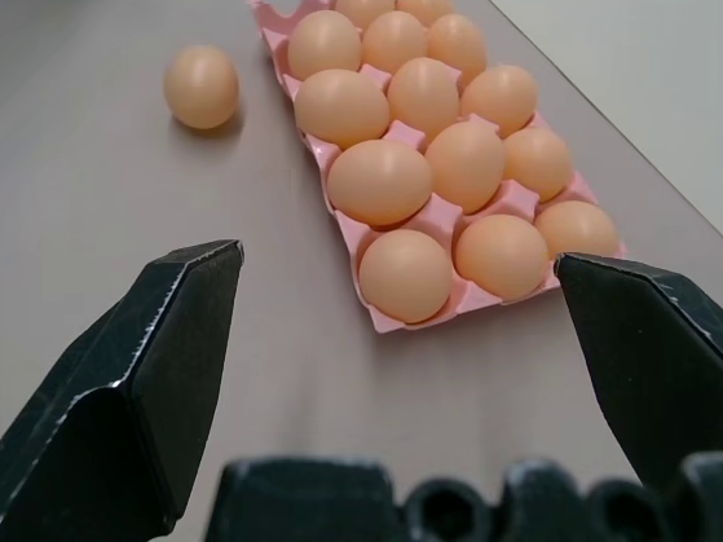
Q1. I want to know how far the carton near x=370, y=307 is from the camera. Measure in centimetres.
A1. 20.5 centimetres.

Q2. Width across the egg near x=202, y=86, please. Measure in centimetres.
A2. 3.8 centimetres.

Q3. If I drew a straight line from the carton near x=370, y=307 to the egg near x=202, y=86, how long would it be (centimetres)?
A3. 14.6 centimetres.

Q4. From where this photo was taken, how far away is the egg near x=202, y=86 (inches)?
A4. 10.2 inches.

